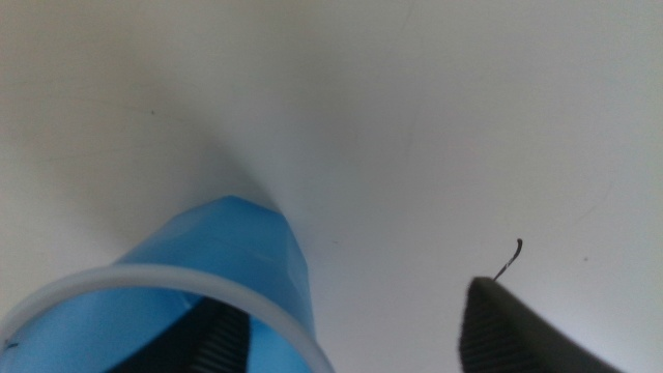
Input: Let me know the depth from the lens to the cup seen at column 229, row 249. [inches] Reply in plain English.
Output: In camera coordinates, the cup seen at column 229, row 249 has a depth of 5.2 in.
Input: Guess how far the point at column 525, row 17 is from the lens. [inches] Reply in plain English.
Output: The z-distance from the camera to the point at column 525, row 17 is 5.4 in.
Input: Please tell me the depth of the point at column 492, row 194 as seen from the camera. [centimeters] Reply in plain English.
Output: In this image, the depth of the point at column 492, row 194 is roughly 15.0 cm.
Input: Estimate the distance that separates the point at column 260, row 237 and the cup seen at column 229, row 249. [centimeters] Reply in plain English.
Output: The real-world distance between the point at column 260, row 237 and the cup seen at column 229, row 249 is approximately 1.2 cm.
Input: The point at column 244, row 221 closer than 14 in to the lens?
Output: Yes
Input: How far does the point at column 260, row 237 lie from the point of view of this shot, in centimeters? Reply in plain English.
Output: Looking through the camera, the point at column 260, row 237 is about 14.0 cm away.
